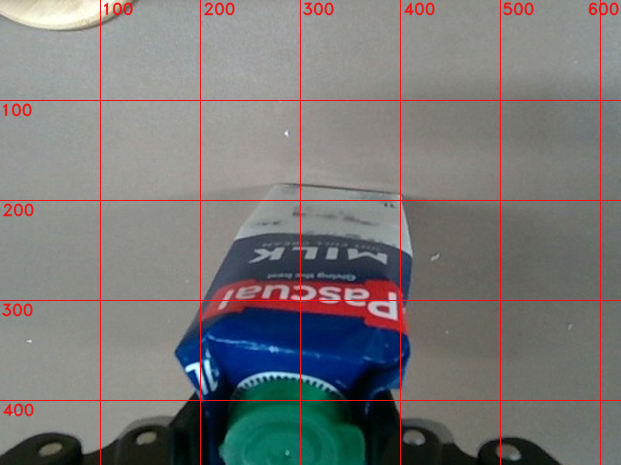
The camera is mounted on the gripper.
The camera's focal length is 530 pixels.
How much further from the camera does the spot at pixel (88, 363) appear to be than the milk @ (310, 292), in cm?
21.1 centimeters
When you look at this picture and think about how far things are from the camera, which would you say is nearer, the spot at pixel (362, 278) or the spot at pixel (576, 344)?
The spot at pixel (362, 278)
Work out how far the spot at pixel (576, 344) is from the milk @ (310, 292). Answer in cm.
24.6 centimeters
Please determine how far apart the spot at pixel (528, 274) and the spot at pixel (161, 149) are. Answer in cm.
23.3 centimeters
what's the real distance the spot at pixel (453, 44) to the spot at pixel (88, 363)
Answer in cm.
31.0 centimeters
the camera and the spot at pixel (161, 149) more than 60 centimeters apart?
No
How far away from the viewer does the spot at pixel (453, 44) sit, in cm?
27.8 centimeters
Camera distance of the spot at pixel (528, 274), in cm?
31.3 centimeters
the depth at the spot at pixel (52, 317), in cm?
35.5 centimeters
